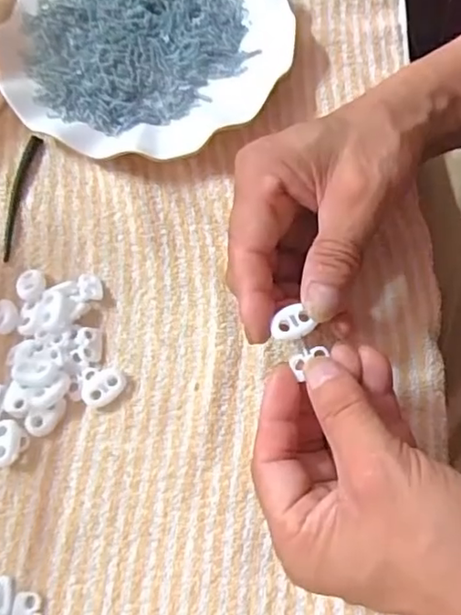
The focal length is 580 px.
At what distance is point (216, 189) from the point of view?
0.349m

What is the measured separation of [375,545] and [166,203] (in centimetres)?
22.4

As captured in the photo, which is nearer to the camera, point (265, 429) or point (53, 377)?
point (265, 429)

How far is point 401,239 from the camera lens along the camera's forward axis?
31.9cm

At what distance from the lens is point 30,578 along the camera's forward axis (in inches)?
10.91

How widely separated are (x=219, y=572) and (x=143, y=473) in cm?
5.9

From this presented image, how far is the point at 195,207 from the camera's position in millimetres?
347

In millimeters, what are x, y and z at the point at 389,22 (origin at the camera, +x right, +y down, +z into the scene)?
(109, -194, 390)

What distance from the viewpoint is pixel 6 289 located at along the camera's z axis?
33.9cm

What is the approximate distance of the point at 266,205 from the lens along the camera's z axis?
0.847 feet

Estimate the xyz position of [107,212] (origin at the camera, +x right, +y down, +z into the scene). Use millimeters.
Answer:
(-71, -56, 353)

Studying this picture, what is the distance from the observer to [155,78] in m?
0.380

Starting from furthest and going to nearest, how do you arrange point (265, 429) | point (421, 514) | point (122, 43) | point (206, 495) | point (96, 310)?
point (122, 43) > point (96, 310) > point (206, 495) > point (265, 429) > point (421, 514)

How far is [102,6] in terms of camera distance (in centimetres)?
39.4

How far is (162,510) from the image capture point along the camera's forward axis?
284 millimetres

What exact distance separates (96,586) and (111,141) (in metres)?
0.241

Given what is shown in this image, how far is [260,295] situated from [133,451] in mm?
105

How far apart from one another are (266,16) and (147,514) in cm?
30.9

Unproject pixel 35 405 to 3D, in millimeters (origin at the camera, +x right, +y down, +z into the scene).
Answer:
(-94, 48, 298)

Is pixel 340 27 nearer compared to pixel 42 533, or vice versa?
pixel 42 533

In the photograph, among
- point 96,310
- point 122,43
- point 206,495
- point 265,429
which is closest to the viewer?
point 265,429

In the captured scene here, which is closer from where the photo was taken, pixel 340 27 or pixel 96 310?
pixel 96 310

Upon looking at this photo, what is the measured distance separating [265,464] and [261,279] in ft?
0.262
